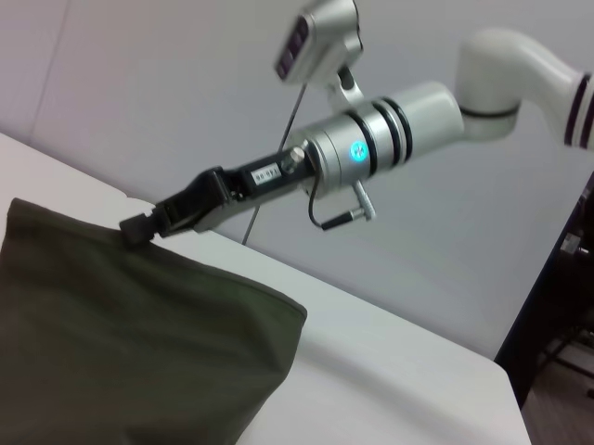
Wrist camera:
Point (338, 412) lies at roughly 49.0 centimetres from the camera.
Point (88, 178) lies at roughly 86.0 centimetres from the camera.
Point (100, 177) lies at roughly 88.8 centimetres from the camera.
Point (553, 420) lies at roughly 222.9 centimetres from the camera.
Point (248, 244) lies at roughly 84.7 centimetres from the camera.
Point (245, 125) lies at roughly 82.1 centimetres from the camera.
